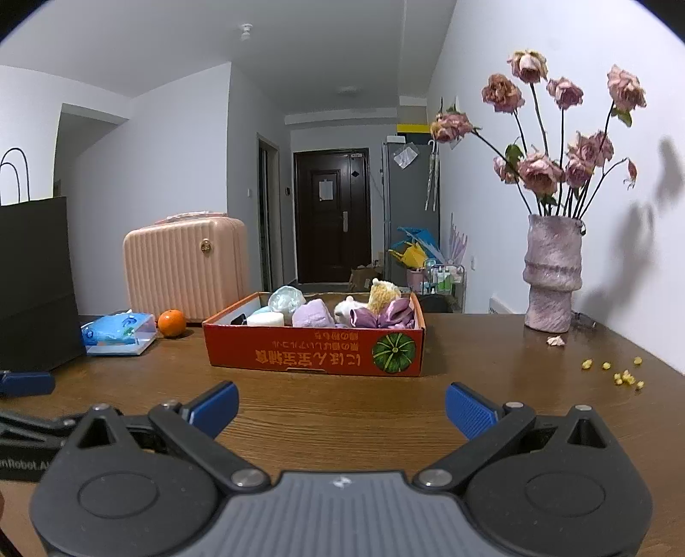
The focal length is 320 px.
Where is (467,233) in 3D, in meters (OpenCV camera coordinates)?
(0.842, -0.518, 2.019)

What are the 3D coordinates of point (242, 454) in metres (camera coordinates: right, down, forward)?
(-0.100, 0.143, 0.280)

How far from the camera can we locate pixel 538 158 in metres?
0.394

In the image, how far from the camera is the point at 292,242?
4.868 m

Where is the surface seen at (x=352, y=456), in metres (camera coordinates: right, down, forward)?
(0.008, 0.139, 0.281)

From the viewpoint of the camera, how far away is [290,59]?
2476mm

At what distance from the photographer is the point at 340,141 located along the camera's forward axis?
445.6 cm

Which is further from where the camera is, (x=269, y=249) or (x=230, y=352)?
(x=269, y=249)

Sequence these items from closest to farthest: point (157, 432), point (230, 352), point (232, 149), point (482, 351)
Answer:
point (157, 432) < point (230, 352) < point (482, 351) < point (232, 149)

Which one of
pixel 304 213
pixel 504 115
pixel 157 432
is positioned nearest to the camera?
pixel 157 432

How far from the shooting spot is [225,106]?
246.2 cm

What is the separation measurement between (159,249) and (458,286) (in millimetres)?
1887

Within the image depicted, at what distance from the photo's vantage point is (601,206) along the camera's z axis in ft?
1.888

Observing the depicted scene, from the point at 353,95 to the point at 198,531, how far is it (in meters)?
4.555

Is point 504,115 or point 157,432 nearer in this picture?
point 157,432

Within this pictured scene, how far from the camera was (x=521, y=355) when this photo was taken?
0.476 m

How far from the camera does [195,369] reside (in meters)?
0.463

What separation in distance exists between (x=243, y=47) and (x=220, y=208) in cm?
162.2

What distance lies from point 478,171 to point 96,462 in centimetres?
201.0

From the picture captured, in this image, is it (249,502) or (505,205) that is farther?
(505,205)

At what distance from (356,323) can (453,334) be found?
20.2cm

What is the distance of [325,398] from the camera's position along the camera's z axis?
386 millimetres

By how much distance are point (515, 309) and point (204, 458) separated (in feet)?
4.629
